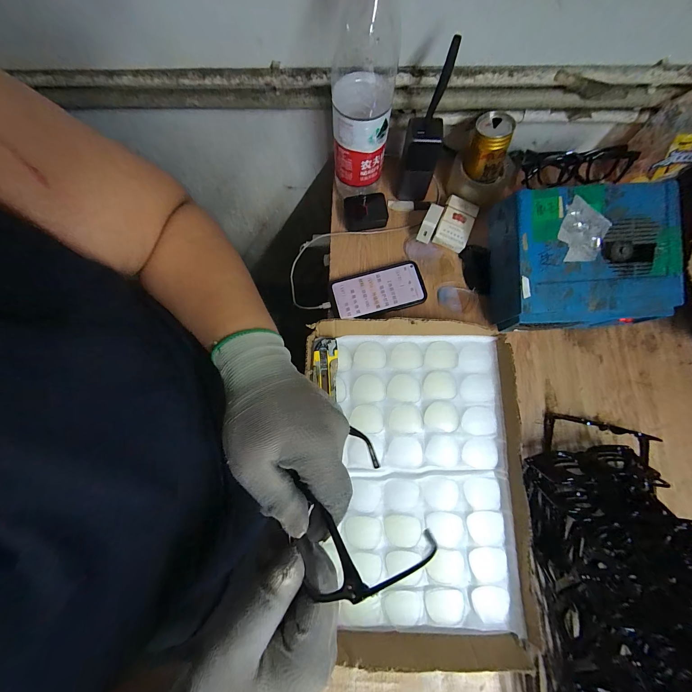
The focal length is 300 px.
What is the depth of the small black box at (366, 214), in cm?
54.3
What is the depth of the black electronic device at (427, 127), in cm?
47.2
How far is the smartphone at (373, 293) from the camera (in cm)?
51.8
